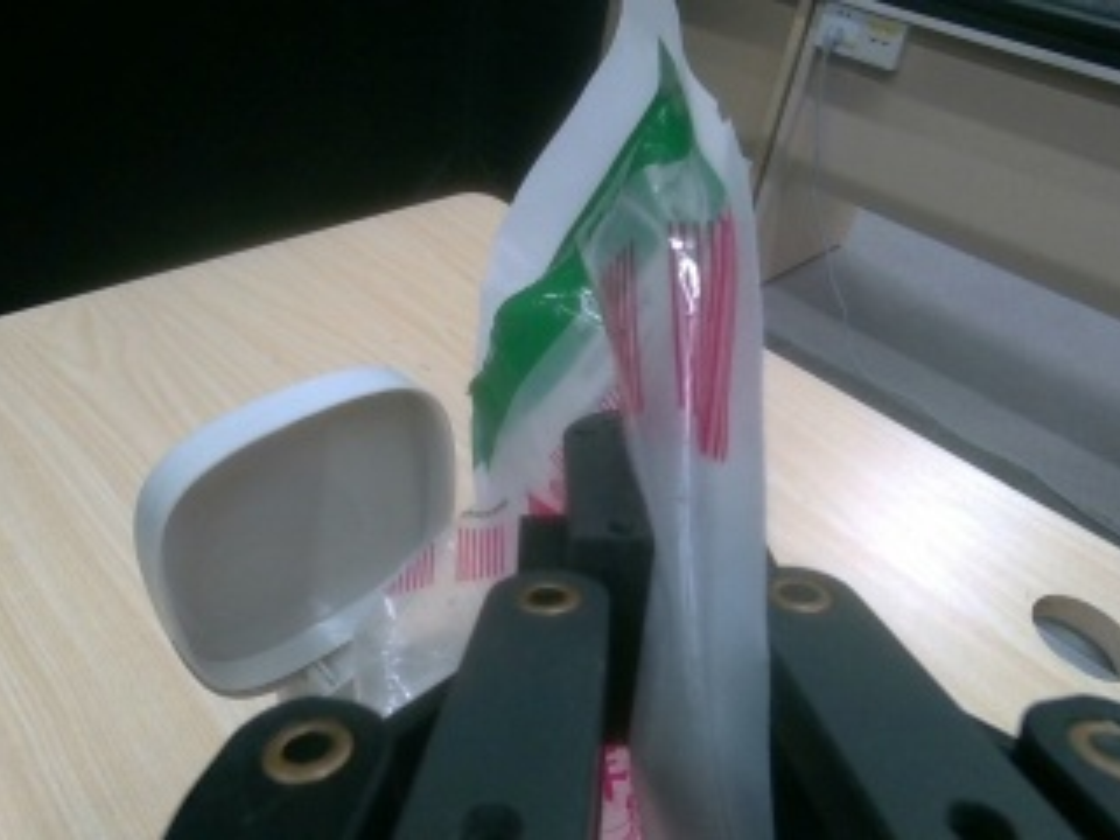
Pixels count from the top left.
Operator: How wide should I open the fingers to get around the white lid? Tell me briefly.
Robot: A grasp on the white lid requires a jaw opening of about 7.6 centimetres.
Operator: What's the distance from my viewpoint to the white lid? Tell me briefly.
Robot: The camera sees the white lid at a depth of 16.8 centimetres.
